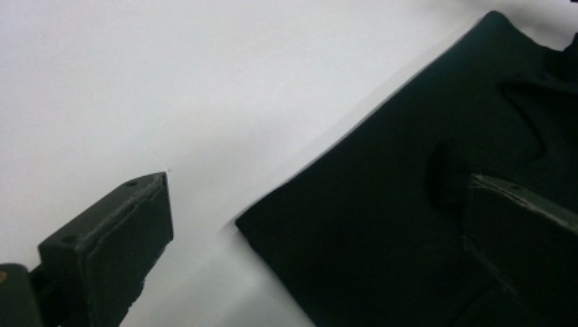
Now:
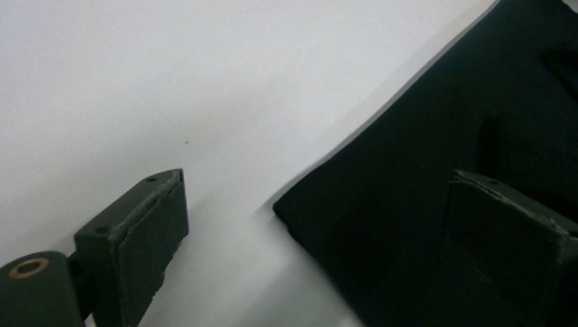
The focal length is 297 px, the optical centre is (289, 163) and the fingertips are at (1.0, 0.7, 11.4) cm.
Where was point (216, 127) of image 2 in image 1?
[194, 157]
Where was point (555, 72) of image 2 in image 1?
[510, 101]
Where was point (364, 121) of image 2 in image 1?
[324, 150]
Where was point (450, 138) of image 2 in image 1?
[400, 163]
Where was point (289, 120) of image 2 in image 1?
[257, 150]
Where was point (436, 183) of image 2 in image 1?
[385, 202]
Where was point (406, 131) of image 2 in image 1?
[359, 157]
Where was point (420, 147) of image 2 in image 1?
[371, 171]
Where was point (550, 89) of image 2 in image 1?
[504, 116]
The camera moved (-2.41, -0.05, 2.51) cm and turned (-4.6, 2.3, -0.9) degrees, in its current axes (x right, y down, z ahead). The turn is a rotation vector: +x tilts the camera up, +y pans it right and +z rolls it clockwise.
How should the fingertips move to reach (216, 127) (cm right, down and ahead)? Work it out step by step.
Same point in image 1: (194, 157)
Lens distortion: small
With the camera's turn undone = (194, 157) rotated by (4.6, -2.3, 0.9) degrees = (180, 131)
Disparity in x = 180 - 216 = -36 px
Pixels from centre = 180 - 289 = -109 px
Depth = (focal length * move right - pixels from centre * move ahead) / disparity = (297 * (-2.41) - (-109) * 2.51) / (-36) = (-715.77 - (-273.59)) / (-36) = -442.18 / (-36) = 12.3 cm
Right of the camera = (x - centre x) * depth / focal length = (216 - 289) * 12.3 / 297 = -3.0 cm
Down from the camera = (y - centre y) * depth / focal length = (127 - 163) * 12.3 / 297 = -1.5 cm
Offset = (right, down, depth) - fingertips = (-3.0, -1.5, 12.3) - (1.0, 0.7, 11.4) = (-4.0, -2.2, 0.9) cm
If I closed now, would that point be between the fingertips? no
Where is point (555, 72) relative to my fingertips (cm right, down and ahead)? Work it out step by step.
Same point in image 1: (510, 101)
Lens distortion: small
With the camera's turn undone = (510, 101) rotated by (4.6, -2.3, 0.9) degrees = (497, 81)
Disparity in x = 497 - 555 = -58 px
Pixels from centre = 497 - 289 = 208 px
Depth = (focal length * move right - pixels from centre * move ahead) / disparity = (297 * (-2.41) - 208 * 2.51) / (-58) = (-715.77 - 522.08) / (-58) = -1237.85 / (-58) = 21.3 cm
Right of the camera ~ 19.3 cm
Down from the camera ~ -6.6 cm
Offset = (right, down, depth) - fingertips = (19.3, -6.6, 21.3) - (1.0, 0.7, 11.4) = (18.3, -7.3, 9.9) cm
If I closed now, would that point be between the fingertips? no
